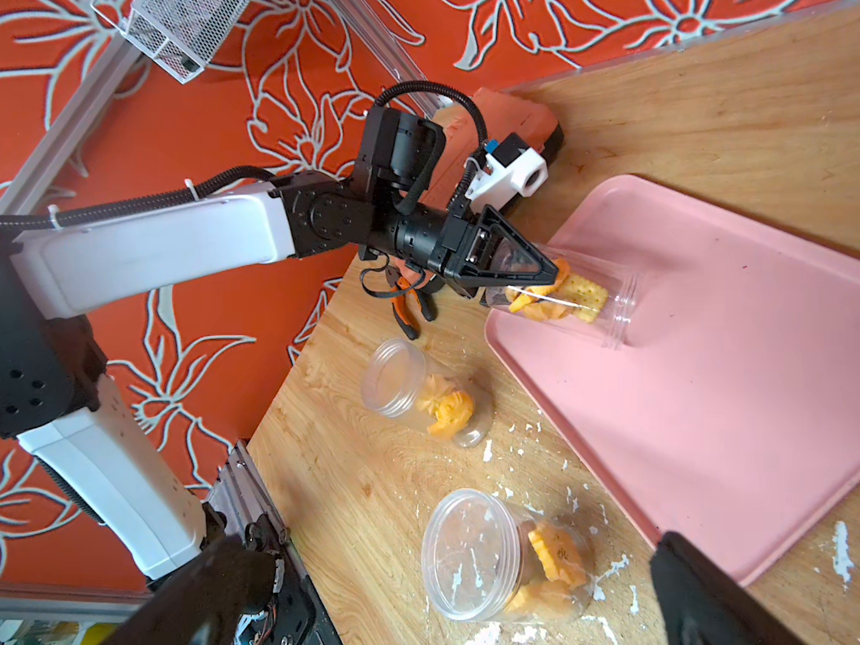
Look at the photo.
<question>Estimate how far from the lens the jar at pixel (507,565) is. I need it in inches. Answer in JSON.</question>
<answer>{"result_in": 9.1}</answer>
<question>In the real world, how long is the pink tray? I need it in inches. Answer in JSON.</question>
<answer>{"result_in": 12.4}</answer>
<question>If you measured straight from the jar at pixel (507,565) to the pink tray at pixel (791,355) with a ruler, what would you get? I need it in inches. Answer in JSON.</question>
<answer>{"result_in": 9.1}</answer>
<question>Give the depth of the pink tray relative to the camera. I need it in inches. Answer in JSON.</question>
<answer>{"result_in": 11.2}</answer>
